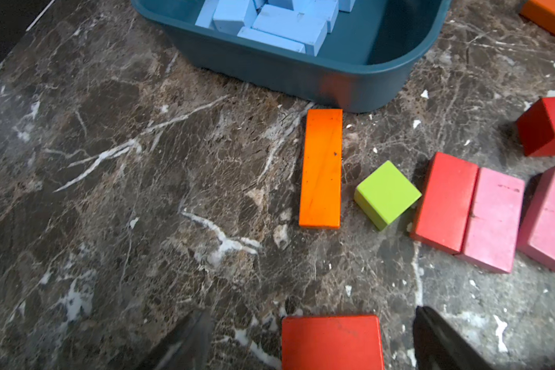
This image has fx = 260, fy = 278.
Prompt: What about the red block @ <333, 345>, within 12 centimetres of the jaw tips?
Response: yes

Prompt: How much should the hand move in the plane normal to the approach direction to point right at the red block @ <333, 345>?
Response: right by 1.6 centimetres and down by 7.0 centimetres

